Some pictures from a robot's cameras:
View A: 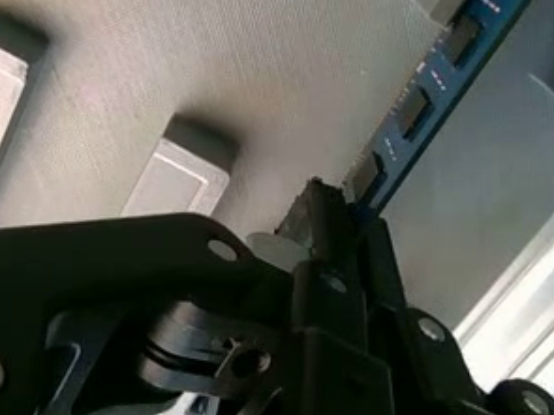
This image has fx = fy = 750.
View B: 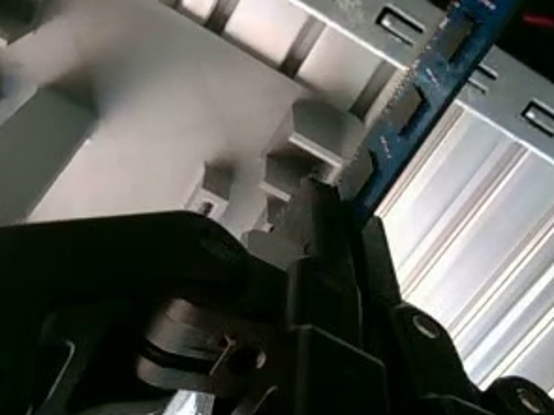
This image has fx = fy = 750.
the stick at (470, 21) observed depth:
0.152 meters
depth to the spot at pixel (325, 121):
0.351 meters
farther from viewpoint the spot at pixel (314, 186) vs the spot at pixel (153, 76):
the spot at pixel (153, 76)
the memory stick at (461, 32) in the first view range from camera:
0.143 meters
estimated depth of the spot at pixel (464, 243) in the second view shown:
0.396 meters
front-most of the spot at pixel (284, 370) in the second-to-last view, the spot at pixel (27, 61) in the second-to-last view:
the spot at pixel (284, 370) in the second-to-last view
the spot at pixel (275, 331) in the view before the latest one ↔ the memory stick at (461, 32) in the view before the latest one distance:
0.070 meters
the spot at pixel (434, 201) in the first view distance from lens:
0.179 meters
